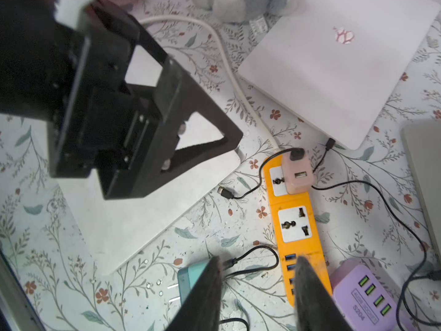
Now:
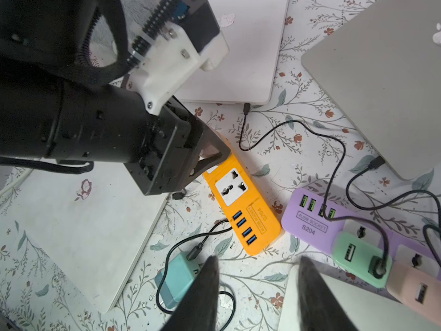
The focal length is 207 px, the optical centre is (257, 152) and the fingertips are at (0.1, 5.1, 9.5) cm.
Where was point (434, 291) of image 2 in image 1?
out of view
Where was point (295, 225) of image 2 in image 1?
[347, 301]
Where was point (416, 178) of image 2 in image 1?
out of view
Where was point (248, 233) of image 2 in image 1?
[294, 281]
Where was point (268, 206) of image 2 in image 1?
[325, 266]
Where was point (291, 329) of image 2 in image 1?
out of view
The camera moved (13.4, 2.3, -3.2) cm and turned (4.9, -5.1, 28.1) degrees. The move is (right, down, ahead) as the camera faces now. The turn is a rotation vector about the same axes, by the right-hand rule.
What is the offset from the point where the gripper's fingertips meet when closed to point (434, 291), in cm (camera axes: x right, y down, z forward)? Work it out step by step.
In image 1: out of view, so can't triangulate
Depth ≈ 14.6 cm
Right of the camera ≈ 12.5 cm
Down from the camera ≈ 9.1 cm
Offset = (right, down, depth) − fingertips = (12.5, 9.1, 14.6) − (0.1, 5.1, 9.5) = (12.4, 4.0, 5.1) cm
Between the fingers? no
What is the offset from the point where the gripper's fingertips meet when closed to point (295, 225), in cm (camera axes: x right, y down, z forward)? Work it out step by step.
In image 1: (347, 301)
Lens distortion: small
With the camera's turn undone = (347, 301) rotated by (-4.9, 5.1, -28.1) degrees = (448, 265)
Disparity in x = 448 − 295 = 153 px
Pixels from centre = 448 − 257 = 191 px
Depth = (focal length × move right − pixels from centre × move ahead) ÷ disparity = (207 × 13.4 − 191 × (-3.2)) ÷ 153 = (2773.8 − (-611.2)) ÷ 153 = 3385 ÷ 153 = 22.1 cm
Right of the camera ≈ 4.0 cm
Down from the camera ≈ 7.2 cm
Offset = (right, down, depth) − fingertips = (4.0, 7.2, 22.1) − (0.1, 5.1, 9.5) = (3.9, 2.1, 12.6) cm
Between the fingers? no
